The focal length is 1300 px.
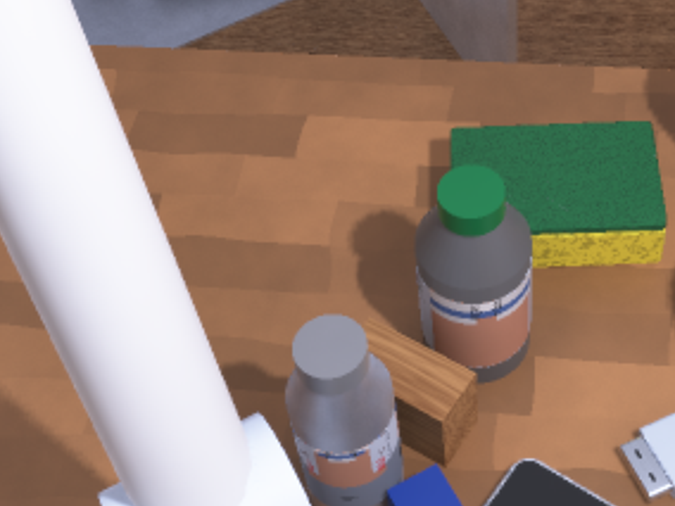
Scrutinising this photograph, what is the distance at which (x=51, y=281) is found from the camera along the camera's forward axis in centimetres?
39.8

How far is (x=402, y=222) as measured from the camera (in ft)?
2.309

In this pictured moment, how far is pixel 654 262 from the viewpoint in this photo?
66.8cm

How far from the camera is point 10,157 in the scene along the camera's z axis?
1.221ft

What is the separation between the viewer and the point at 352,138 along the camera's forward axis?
743mm

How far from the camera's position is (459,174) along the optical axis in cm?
56.7

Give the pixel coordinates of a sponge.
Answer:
(576,186)

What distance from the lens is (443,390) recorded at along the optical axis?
589 millimetres

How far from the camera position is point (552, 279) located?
671mm
